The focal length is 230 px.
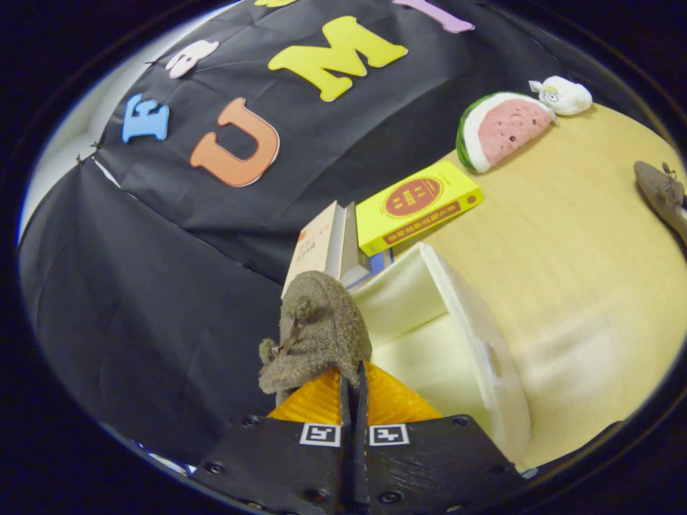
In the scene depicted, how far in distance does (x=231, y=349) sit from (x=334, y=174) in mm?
820

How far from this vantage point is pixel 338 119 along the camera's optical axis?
581 millimetres

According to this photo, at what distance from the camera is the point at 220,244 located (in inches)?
35.32

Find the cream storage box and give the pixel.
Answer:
[471, 336]

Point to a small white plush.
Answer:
(564, 95)

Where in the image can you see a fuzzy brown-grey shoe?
(317, 329)

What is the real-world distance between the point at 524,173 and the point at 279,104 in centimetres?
71.0

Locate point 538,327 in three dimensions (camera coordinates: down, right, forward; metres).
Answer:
(0.096, 0.230, 0.187)

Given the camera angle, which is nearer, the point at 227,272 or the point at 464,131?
the point at 464,131

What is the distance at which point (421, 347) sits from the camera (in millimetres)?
287

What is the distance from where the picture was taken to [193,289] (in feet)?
2.467

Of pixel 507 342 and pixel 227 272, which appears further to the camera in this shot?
pixel 227 272

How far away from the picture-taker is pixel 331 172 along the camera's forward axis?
70.7cm

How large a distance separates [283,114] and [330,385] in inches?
30.63

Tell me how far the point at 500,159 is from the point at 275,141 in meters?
0.648

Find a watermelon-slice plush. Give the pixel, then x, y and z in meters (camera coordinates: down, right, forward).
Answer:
(503, 129), at (-0.306, 0.316, 0.307)

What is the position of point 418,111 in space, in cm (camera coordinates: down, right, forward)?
(-51.8, 21.7, 53.8)

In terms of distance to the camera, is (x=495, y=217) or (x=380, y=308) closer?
(x=380, y=308)

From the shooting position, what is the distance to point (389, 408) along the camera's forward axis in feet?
0.274

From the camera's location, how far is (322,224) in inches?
22.72

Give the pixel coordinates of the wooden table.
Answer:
[578, 272]

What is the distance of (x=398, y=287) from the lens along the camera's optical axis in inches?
9.41

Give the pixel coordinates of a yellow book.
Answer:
(417, 204)
